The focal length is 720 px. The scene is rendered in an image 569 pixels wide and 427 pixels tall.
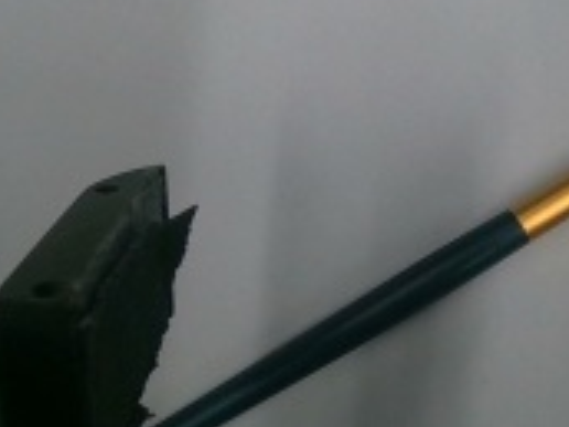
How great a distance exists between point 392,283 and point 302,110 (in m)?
0.039

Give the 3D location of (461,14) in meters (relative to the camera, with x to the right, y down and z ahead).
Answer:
(0.036, -0.041, 0.143)

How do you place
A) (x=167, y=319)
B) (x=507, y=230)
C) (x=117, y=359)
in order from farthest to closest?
(x=507, y=230)
(x=167, y=319)
(x=117, y=359)

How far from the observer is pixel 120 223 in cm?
8.3

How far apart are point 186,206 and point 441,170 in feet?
0.172

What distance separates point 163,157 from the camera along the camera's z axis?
14.8cm

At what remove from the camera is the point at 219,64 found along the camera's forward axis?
147 millimetres

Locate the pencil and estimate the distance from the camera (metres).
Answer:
(349, 312), 0.142 metres

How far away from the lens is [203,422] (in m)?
0.144

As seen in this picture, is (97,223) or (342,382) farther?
(342,382)

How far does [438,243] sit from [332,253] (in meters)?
0.021

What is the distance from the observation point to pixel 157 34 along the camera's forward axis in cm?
14.8

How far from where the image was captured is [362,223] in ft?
0.477

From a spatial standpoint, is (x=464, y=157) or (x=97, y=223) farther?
(x=464, y=157)

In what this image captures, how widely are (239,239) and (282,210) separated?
11 mm

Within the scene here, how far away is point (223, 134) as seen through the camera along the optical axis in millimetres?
147

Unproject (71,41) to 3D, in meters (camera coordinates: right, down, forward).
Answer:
(-0.044, -0.036, 0.149)

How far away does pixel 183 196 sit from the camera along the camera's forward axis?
148 mm
